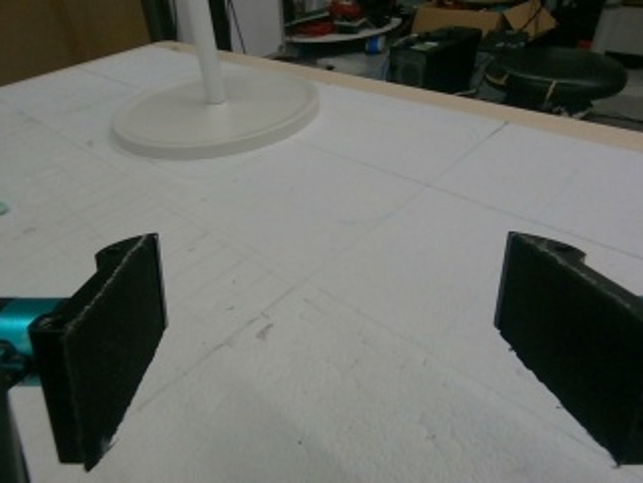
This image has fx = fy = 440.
the surface at (x=342, y=170) vs the surface at (x=133, y=451), which is further away
The surface at (x=342, y=170).
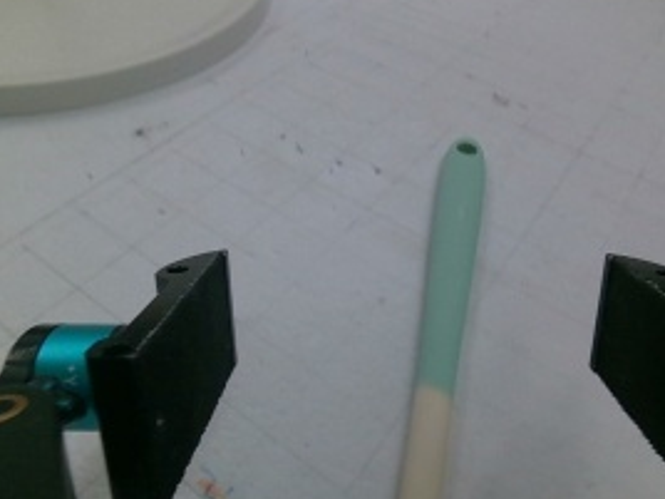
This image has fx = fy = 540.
the surface at (x=576, y=50) vs the utensil @ (x=450, y=336), which is further away
The surface at (x=576, y=50).
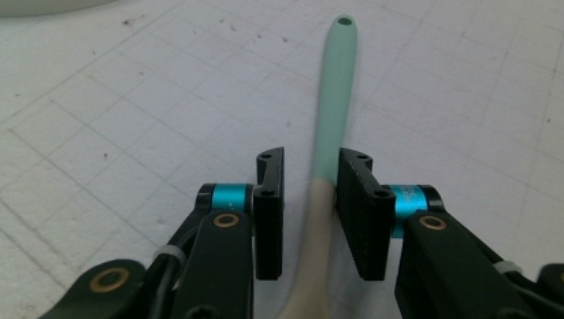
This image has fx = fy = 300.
the surface at (x=110, y=238) vs the handle @ (x=333, y=99), which is further away
The handle @ (x=333, y=99).
